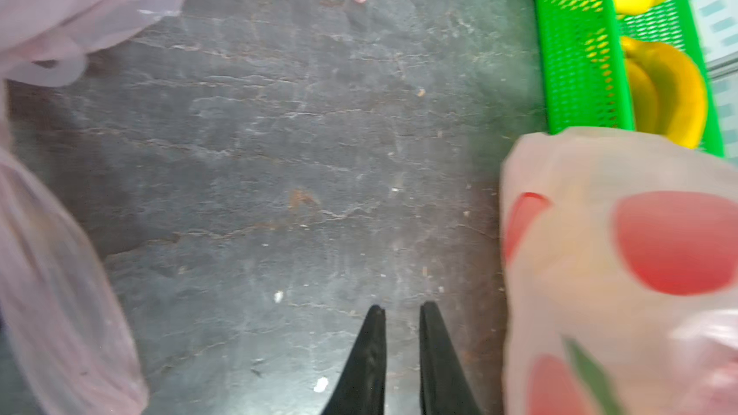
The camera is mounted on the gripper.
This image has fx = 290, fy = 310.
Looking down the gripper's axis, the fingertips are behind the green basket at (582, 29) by 28.0 cm.
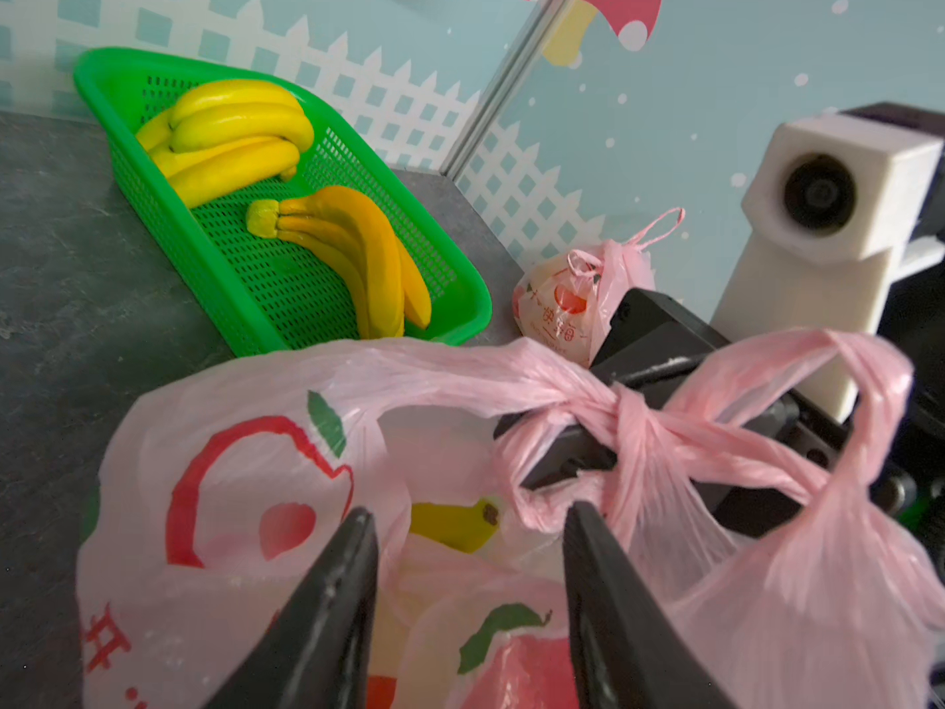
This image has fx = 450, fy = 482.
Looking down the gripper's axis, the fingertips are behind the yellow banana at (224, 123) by 37.9 cm.
